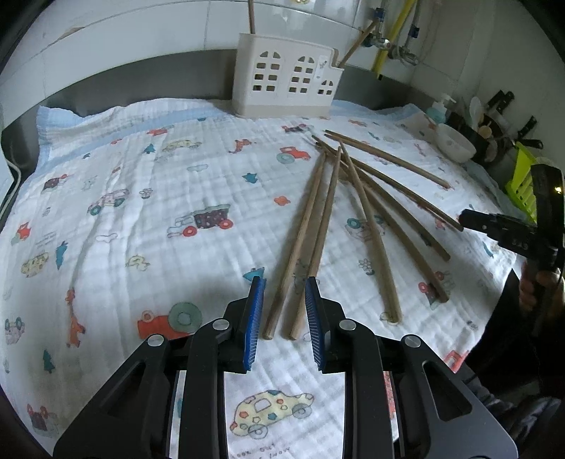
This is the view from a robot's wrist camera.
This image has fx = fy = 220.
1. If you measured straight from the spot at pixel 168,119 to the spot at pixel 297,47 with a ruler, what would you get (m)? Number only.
0.230
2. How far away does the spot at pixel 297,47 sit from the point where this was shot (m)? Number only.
0.243
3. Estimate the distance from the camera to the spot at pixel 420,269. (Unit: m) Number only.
0.174
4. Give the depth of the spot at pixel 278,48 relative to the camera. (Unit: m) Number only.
0.237
